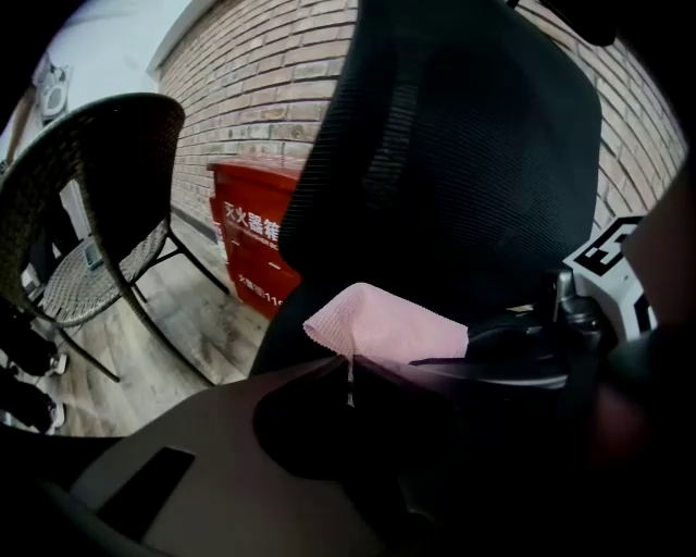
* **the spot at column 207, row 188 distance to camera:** 25.5 inches
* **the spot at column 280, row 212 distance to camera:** 11.1 inches
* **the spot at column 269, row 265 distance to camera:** 15.6 inches
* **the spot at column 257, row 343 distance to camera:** 20.2 inches
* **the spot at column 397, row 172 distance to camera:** 4.2 inches
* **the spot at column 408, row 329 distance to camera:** 5.1 inches
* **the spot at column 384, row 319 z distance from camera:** 5.2 inches
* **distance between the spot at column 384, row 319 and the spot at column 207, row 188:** 41.2 inches
